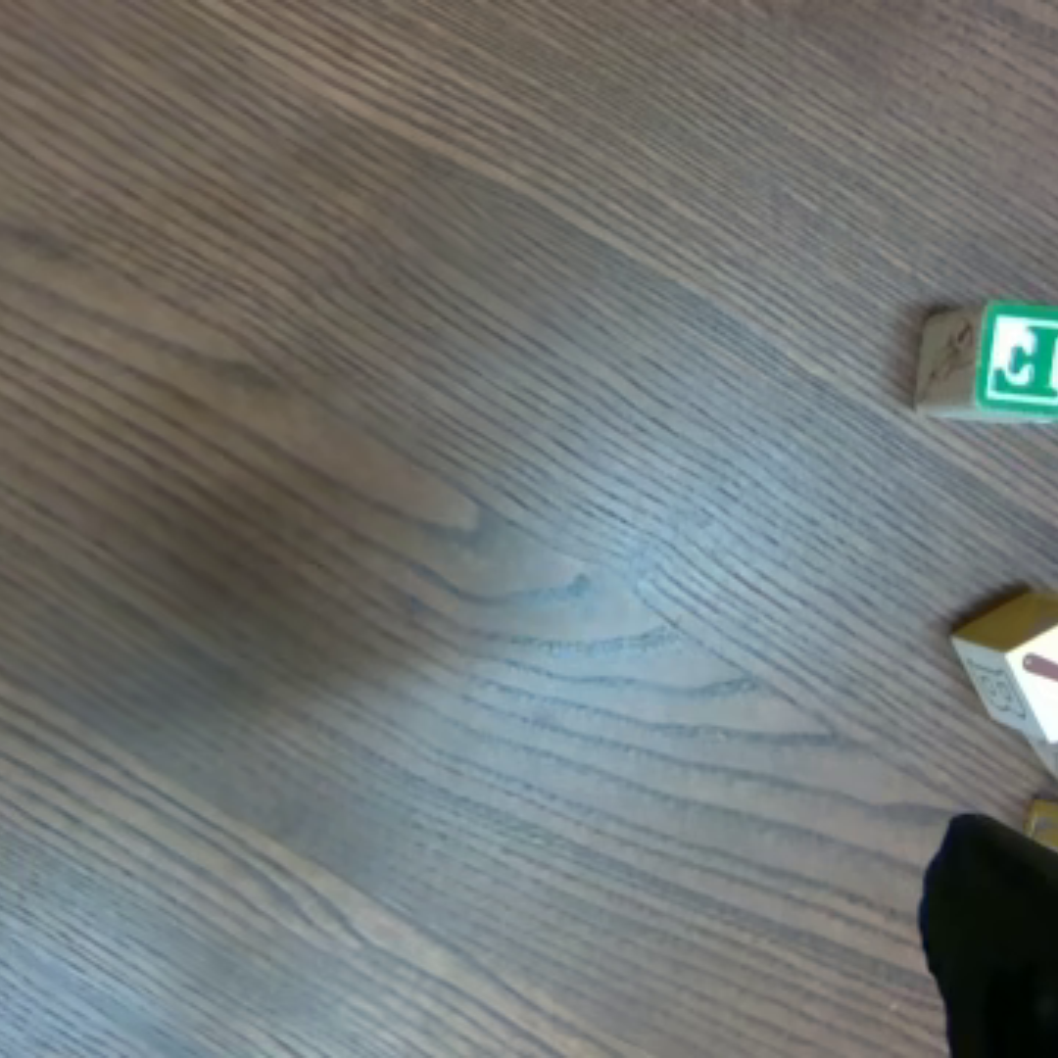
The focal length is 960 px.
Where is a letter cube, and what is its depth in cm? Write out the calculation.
Location: (1021, 362)
Edge pixels: (1053, 418), (1056, 309)
Apparent span = √((1056 - 1053)² + (418 - 309)²) = 109 px
Actual span ≈ 3.0 cm
Distance from the camera = focal length × actual span / apparent span = 960 × 3.0 / 109 = 26.4 cm
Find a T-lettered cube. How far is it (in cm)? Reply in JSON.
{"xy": [1041, 650], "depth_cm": 27.0}
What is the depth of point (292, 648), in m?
0.30
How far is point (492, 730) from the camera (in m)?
0.30
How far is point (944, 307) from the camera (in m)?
0.29
